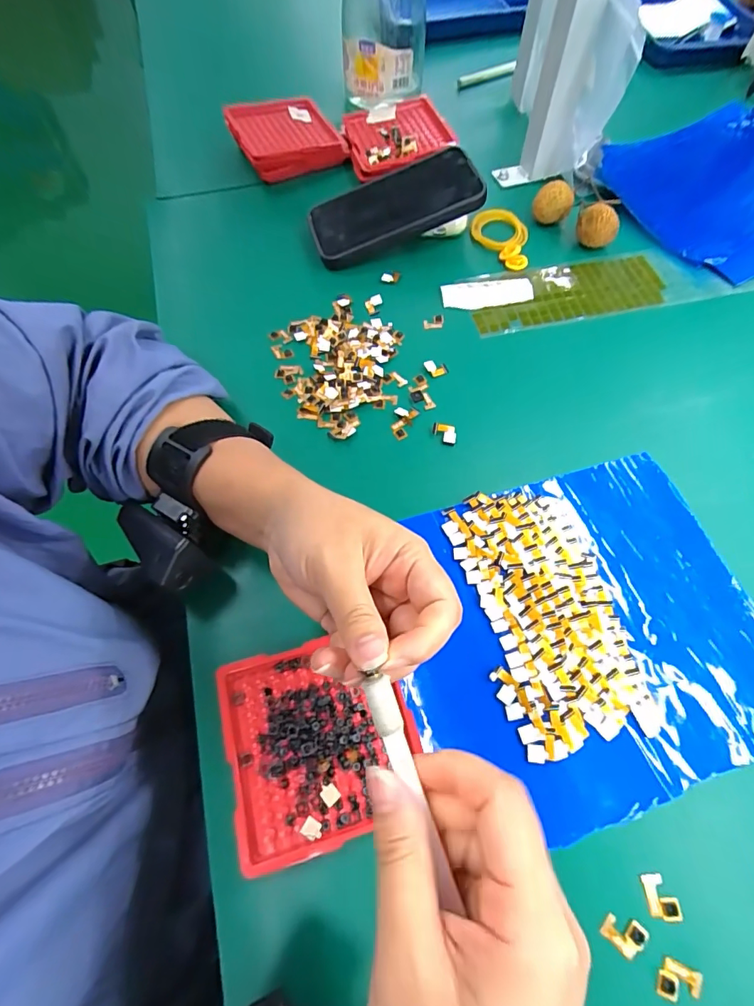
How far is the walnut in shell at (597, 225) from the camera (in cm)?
43.9
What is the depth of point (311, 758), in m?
0.247
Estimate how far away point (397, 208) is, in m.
0.429
